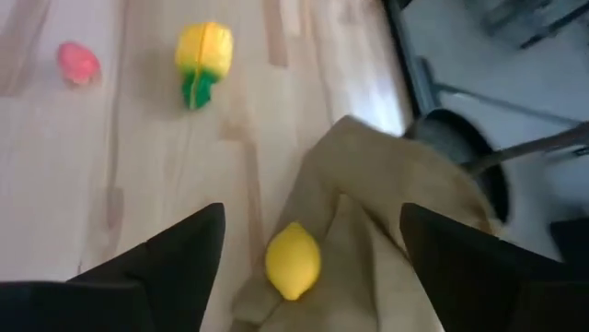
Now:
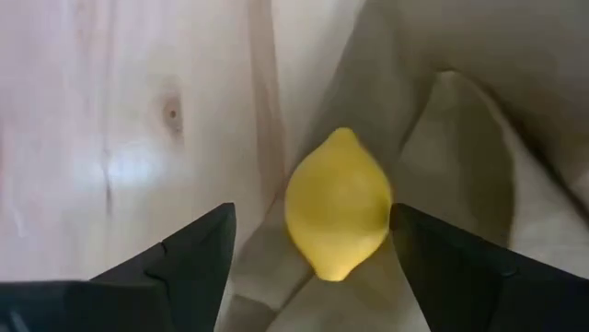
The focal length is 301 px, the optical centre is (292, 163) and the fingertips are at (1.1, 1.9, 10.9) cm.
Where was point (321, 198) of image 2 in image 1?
[286, 254]
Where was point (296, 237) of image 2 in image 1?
[272, 278]
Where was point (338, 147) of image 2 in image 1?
[293, 229]
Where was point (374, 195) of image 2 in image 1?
[311, 251]
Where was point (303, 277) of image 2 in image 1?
[276, 303]
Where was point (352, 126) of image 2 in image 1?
[299, 222]
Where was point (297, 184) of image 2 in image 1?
[273, 249]
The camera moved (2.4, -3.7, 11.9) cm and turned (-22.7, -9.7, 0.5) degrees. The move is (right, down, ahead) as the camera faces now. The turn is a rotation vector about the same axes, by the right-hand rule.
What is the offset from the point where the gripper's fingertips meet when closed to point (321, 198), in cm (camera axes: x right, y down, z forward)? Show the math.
Same point in image 1: (286, 254)
Lens distortion: small
Without the rotation = (286, 254) rotated by (22.7, 9.7, -0.5) degrees = (337, 132)
Disparity in y = 132 − 198 = -66 px
Pixels from centre = 132 − 163 = -31 px
Depth = (focal length × move down − pixels from centre × move ahead) / disparity = (301 × (-3.7) − (-31) × 11.9) / (-66) = (-1113.7 − (-368.9)) / (-66) = -744.8 / (-66) = 11.3 cm
Right of the camera = (x − centre x) × depth / focal length = (321 − 292) × 11.3 / 301 = 1.1 cm
Down from the camera = (y − centre y) × depth / focal length = (198 − 163) × 11.3 / 301 = 1.3 cm
From the fingertips = (right, down, depth) − fingertips = (1.1, 1.3, 11.3) − (1.1, 1.9, 10.9) = (0.0, -0.6, 0.4) cm
Would closing now pinch that exact spot? yes
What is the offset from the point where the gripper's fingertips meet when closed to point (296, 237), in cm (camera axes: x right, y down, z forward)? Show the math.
Same point in image 1: (272, 278)
Lens distortion: small
Without the rotation = (272, 278) rotated by (22.7, 9.7, -0.5) degrees = (324, 153)
Disparity in y = 153 − 237 = -84 px
Pixels from centre = 153 − 163 = -10 px
Depth = (focal length × move down − pixels from centre × move ahead) / disparity = (301 × (-3.7) − (-10) × 11.9) / (-84) = (-1113.7 − (-119)) / (-84) = -994.7 / (-84) = 11.8 cm
Right of the camera = (x − centre x) × depth / focal length = (296 − 292) × 11.8 / 301 = 0.2 cm
Down from the camera = (y − centre y) × depth / focal length = (237 − 163) × 11.8 / 301 = 2.9 cm
From the fingertips = (right, down, depth) − fingertips = (0.2, 2.9, 11.8) − (1.1, 1.9, 10.9) = (-0.9, 1.0, 0.9) cm
Would closing now pinch that exact spot? maybe
